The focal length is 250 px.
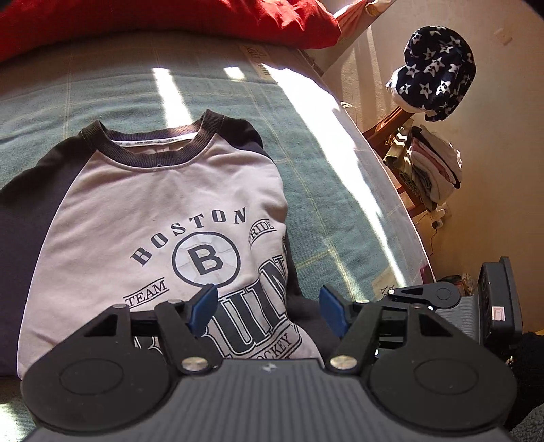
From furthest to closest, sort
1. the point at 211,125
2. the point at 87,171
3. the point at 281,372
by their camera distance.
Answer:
the point at 211,125 → the point at 87,171 → the point at 281,372

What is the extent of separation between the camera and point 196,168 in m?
0.288

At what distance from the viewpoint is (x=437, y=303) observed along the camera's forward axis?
0.726 feet

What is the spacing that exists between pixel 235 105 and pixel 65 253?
333 millimetres

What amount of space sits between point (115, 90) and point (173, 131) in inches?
4.98

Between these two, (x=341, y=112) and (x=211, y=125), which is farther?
(x=341, y=112)

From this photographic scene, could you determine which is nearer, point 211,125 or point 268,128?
point 211,125

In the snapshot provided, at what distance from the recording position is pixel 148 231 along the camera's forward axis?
231 mm

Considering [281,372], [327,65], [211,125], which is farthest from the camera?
[327,65]

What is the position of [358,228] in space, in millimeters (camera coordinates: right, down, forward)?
(151, -2, 415)

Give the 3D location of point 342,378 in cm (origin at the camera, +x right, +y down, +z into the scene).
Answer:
(1.8, 3.7, 5.3)

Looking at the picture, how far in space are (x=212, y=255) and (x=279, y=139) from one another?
0.244 m

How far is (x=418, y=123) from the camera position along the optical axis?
1044mm

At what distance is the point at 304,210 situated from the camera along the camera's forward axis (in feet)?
1.191

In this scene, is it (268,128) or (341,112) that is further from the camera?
(341,112)

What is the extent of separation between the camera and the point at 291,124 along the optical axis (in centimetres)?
43.4

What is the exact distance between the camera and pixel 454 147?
106.8 cm

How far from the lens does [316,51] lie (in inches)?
65.11

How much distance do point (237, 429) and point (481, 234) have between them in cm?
155.6

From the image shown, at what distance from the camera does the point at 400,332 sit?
8.2 centimetres

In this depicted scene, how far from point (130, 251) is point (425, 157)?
1.023 metres

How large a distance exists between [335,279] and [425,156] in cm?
81.3

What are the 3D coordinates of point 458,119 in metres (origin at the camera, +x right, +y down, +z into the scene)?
(1.028, -0.599, 0.993)
